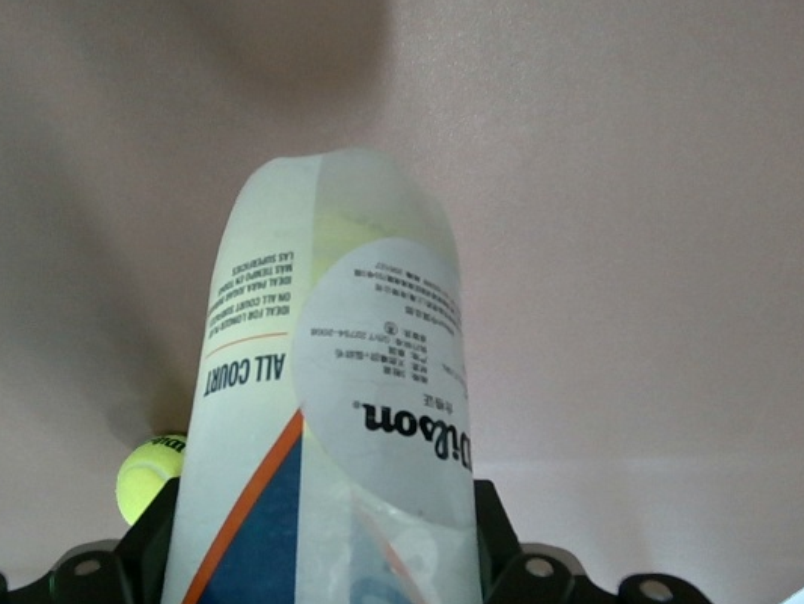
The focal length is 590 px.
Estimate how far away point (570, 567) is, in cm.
11.2
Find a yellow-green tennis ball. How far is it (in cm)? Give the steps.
Position in the image: (156, 461)
Endpoints: (117, 504), (180, 437)
Apparent span = sqrt((180 - 117)**2 + (504 - 437)**2) = 92 px
Actual span ~ 6.0 cm
Depth = focal length * actual span / apparent span = 590 * 6.0 / 92 = 38.5 cm
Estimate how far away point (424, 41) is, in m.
0.22
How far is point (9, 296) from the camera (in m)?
0.32
